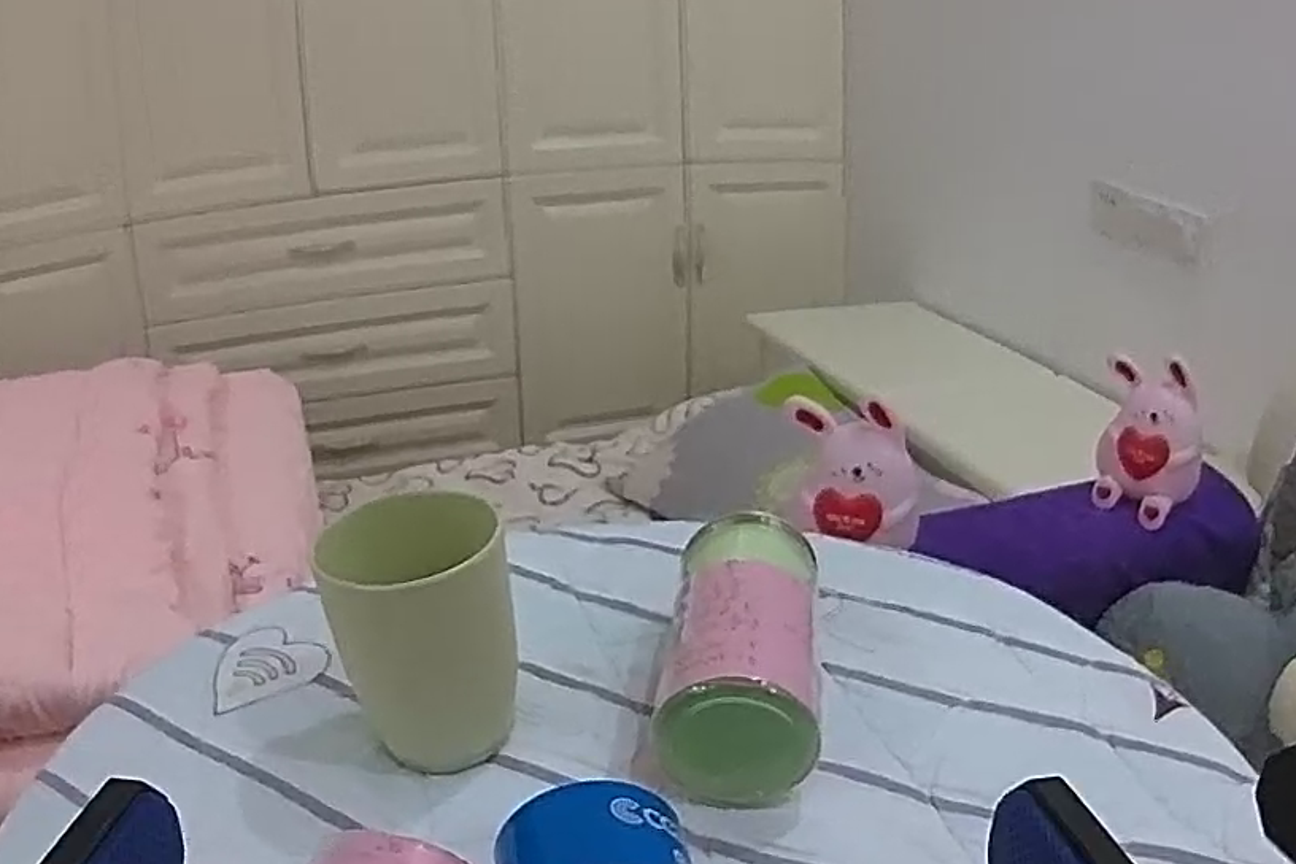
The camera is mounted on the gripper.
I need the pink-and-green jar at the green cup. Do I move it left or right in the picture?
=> left
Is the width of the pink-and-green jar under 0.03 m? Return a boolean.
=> False
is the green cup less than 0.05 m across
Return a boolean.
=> False
